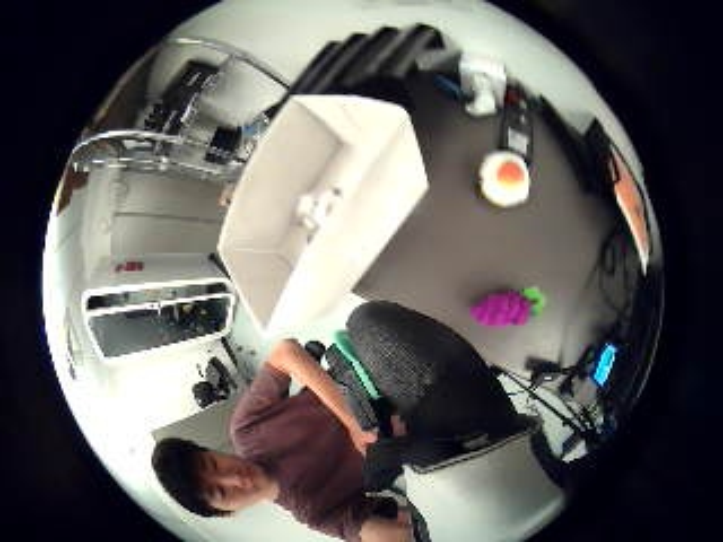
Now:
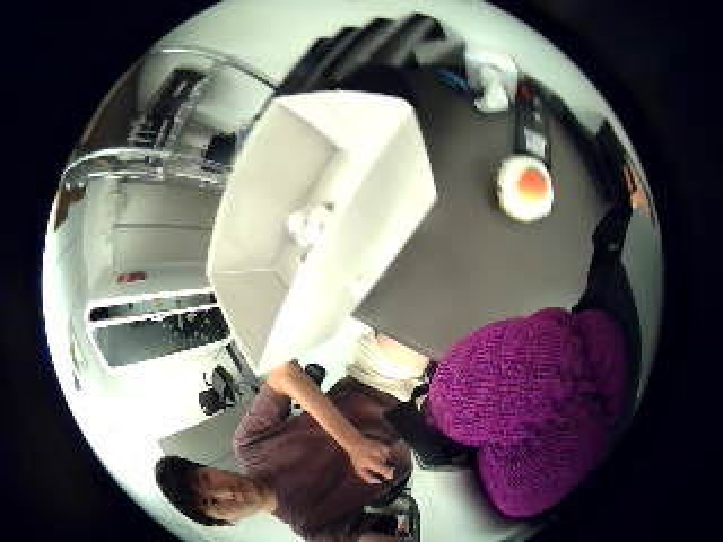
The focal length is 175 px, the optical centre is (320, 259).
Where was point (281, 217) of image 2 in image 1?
[291, 202]
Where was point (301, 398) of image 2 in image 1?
[301, 374]
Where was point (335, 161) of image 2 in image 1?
[341, 154]
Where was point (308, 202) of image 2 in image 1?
[315, 188]
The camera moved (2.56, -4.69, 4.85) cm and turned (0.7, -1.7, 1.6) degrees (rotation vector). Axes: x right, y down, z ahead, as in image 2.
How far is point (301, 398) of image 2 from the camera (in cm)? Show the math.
In image 1: (301, 374)
Lens distortion: too large to triangulate
Depth by eye ≈ 34.7 cm
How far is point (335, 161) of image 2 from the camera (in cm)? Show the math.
In image 1: (341, 154)
Lens distortion: too large to triangulate
Depth by eye ≈ 38.5 cm
